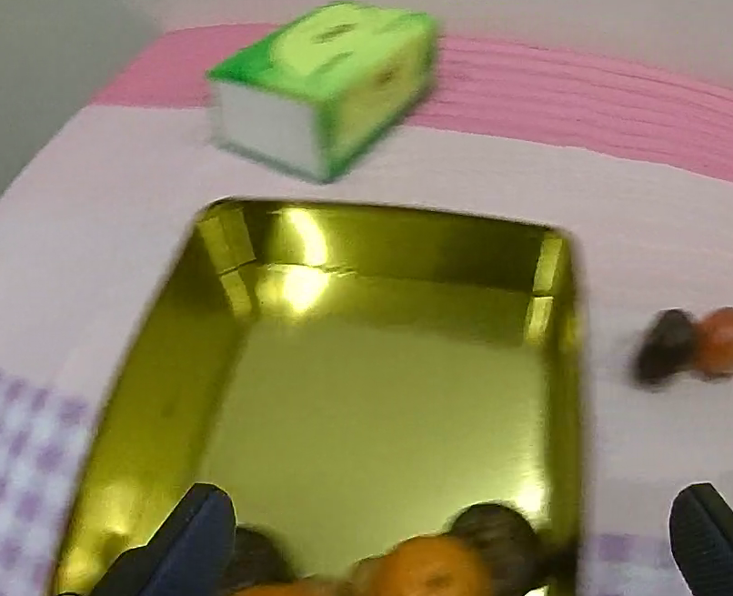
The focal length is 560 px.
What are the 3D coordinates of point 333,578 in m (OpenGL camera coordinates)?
(-0.015, -0.105, -0.194)

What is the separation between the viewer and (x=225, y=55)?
1.534 ft

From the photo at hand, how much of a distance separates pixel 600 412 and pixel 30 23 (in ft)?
2.471

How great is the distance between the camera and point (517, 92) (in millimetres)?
390

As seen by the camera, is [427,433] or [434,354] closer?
[427,433]

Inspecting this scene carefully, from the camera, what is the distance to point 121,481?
0.203m

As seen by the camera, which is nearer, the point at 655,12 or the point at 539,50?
the point at 655,12

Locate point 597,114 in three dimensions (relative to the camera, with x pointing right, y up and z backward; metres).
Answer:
(0.164, 0.137, -0.368)

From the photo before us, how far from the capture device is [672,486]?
20.1 cm

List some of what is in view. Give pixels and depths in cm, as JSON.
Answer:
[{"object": "orange fruit", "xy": [727, 340], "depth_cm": 21.6}, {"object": "green tissue pack", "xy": [326, 91], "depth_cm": 29.6}, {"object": "gold metal tin", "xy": [311, 387], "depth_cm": 24.8}, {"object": "dark fruit", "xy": [666, 345], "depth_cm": 21.5}]

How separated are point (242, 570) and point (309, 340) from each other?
0.116 meters

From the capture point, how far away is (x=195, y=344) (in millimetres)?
263

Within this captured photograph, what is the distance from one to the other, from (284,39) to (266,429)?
0.243 m

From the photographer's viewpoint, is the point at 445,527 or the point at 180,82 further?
the point at 180,82

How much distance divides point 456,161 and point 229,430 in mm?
212

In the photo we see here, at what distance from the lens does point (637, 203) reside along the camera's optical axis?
30.7 centimetres

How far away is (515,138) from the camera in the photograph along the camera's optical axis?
1.160 ft

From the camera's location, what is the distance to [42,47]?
23.18 inches
